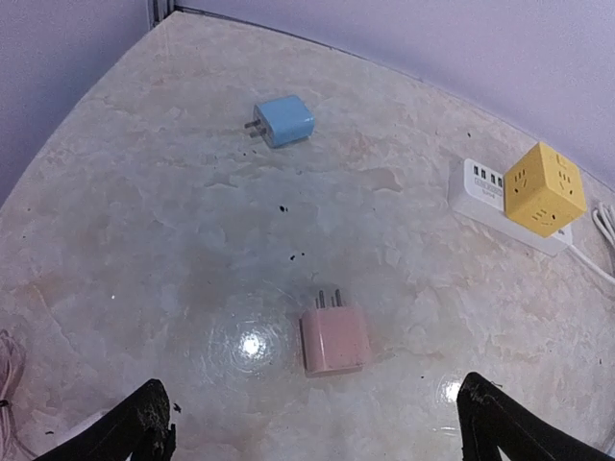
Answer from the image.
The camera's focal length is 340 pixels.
- If a sideways scanning beam hits the yellow cube at (545, 188) after the pink plug at (333, 340), is it travelling toward the right or left? Format: JSON
- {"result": "right"}
- If the arm is centered on the blue plug at (283, 121) and needs to be centered on the white strip, does it move left or right in the camera view? Format: JSON
- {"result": "right"}
- Suppose the pink plug at (333, 340) is pushed on its left side, camera view. Does it slide toward the white strip? Format: JSON
- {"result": "yes"}
- If detections are sorted by top-left-origin y in ascending order, which comes first, the yellow cube at (545, 188) or the pink plug at (333, 340)? Format: JSON
- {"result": "the yellow cube"}
